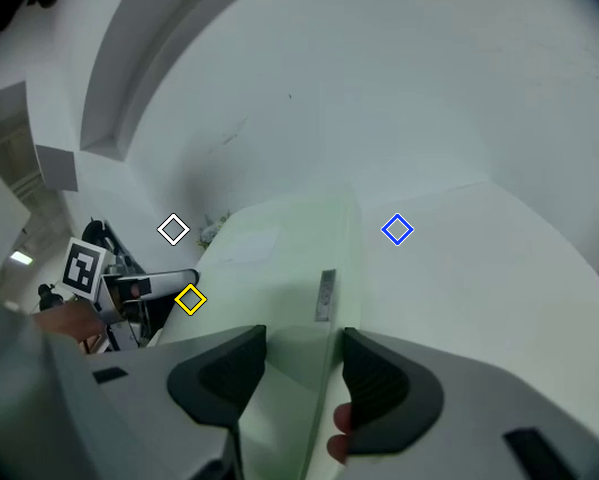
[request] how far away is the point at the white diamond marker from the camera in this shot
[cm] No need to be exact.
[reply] 66 centimetres
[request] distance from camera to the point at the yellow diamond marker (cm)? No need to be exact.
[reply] 17 centimetres
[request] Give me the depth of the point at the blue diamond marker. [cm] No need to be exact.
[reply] 28 centimetres
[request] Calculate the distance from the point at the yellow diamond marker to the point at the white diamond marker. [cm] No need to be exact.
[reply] 66 centimetres
